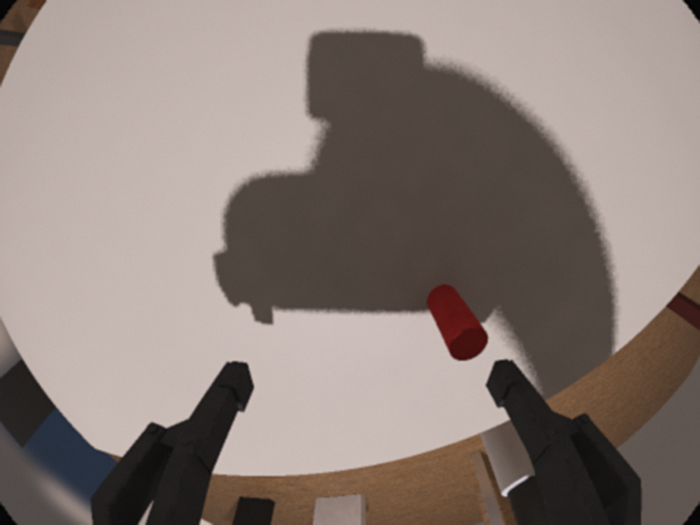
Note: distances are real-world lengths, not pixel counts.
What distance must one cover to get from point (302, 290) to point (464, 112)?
11.9 cm

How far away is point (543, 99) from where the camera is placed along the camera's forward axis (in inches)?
3.72

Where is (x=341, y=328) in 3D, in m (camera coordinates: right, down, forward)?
(-0.005, 0.036, 0.142)

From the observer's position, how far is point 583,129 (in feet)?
0.318

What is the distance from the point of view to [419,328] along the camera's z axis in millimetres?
141

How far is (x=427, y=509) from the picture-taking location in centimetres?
161.0

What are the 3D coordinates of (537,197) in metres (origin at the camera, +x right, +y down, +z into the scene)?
(0.101, -0.035, 0.113)

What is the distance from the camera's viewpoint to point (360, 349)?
0.146m

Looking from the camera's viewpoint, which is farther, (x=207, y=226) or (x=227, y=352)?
(x=227, y=352)

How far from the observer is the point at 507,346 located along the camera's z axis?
0.479ft

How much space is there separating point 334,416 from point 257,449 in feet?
0.334

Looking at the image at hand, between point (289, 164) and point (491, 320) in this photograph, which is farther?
point (491, 320)

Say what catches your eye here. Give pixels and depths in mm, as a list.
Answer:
- cylinder [457, 323]: 99 mm

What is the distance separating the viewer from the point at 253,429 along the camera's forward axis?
182 millimetres

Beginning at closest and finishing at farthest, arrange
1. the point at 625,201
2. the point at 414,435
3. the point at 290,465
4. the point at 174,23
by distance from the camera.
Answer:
the point at 174,23 → the point at 625,201 → the point at 414,435 → the point at 290,465

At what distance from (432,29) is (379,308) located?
0.481 feet

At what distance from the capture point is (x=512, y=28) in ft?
0.266

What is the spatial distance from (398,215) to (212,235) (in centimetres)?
9.5
